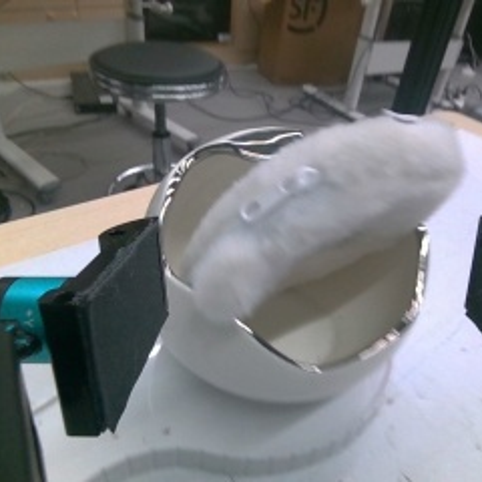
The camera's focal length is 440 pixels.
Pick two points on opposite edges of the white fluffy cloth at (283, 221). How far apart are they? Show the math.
True span ≈ 11.0 cm
Opposite edges: (184, 272), (454, 135)
Apparent span = √((454 − 184)² + (272 − 135)²) = 303 px
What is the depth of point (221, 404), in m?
0.207
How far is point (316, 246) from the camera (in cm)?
13.8
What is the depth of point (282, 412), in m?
0.208
